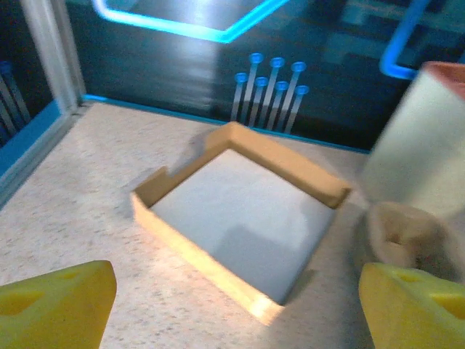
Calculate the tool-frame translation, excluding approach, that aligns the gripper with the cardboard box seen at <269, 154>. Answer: Right: 50 mm / down: 103 mm.
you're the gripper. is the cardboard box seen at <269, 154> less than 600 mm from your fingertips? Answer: Yes.
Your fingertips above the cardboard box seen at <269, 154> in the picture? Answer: No.
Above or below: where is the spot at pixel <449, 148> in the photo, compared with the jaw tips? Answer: Above.
